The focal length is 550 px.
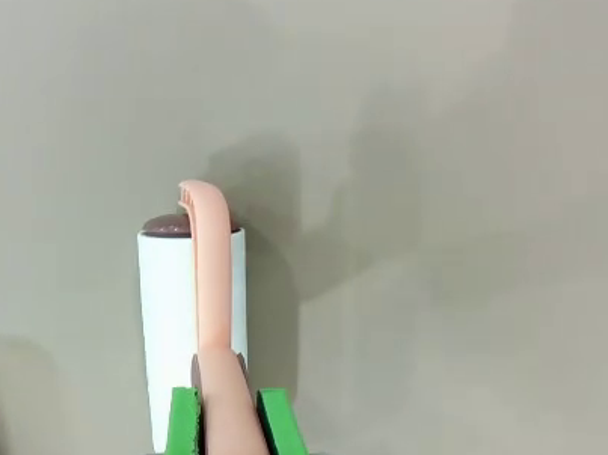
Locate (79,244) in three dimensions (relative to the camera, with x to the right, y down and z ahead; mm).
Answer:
(-113, 7, 259)

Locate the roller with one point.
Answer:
[192, 303]

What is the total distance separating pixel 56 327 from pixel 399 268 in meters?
0.183

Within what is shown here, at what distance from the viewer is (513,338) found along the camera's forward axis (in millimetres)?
219

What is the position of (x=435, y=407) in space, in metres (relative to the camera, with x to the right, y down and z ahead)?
(0.060, 0.079, 0.232)

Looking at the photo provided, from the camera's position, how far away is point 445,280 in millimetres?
222

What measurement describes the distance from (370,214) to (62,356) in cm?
18.3

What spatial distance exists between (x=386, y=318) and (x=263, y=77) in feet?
0.377

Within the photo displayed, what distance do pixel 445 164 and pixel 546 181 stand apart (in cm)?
4.2

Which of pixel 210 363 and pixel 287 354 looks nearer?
pixel 210 363

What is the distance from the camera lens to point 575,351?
0.214m

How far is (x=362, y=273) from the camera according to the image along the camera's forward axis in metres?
0.230

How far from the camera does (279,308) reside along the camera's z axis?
0.788 feet

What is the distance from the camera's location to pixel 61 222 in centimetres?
26.0

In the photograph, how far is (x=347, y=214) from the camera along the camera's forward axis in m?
0.227

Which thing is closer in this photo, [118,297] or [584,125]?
[584,125]

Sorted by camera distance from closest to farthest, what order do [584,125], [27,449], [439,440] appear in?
[584,125] → [439,440] → [27,449]

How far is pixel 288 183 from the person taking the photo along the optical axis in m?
0.230
